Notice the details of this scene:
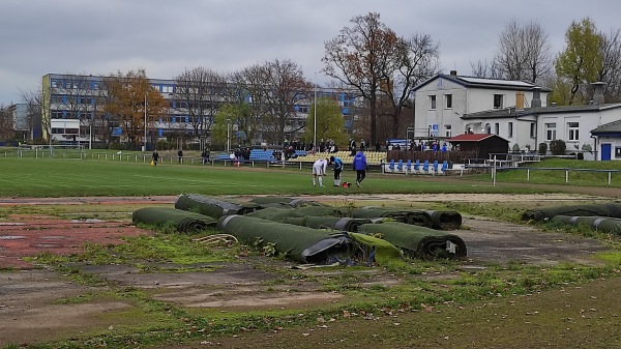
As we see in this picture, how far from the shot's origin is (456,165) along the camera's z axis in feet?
196

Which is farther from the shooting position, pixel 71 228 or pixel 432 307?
pixel 71 228

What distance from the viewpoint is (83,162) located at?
7906 cm

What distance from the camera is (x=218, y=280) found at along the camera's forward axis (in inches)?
478

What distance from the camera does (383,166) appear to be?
210 ft

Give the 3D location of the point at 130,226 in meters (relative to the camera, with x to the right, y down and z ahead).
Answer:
(-4.57, 1.32, 20.33)

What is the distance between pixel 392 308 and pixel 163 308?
2.85 metres

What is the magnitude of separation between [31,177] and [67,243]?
95.0 ft

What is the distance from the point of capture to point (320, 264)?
13648 millimetres

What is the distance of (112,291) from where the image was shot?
10914 mm

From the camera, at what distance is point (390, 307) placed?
32.9 feet

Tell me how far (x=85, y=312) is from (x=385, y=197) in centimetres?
2467

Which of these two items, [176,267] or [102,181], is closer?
[176,267]

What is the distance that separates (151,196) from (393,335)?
2438 cm

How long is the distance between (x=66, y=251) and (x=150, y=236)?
2856 mm

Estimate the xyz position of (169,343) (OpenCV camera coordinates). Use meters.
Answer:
(-1.42, 1.70, 8.03)

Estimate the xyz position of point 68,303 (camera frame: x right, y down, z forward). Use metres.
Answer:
(-3.02, 1.61, 9.96)

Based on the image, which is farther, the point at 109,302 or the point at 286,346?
the point at 109,302

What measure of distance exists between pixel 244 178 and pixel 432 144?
2704cm

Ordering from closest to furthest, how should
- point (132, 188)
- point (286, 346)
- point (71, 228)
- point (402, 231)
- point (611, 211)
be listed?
point (286, 346)
point (402, 231)
point (71, 228)
point (611, 211)
point (132, 188)

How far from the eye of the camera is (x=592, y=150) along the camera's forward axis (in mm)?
63531

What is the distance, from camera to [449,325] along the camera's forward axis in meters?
9.04

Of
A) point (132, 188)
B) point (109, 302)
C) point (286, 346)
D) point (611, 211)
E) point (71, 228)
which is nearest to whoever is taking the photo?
point (286, 346)
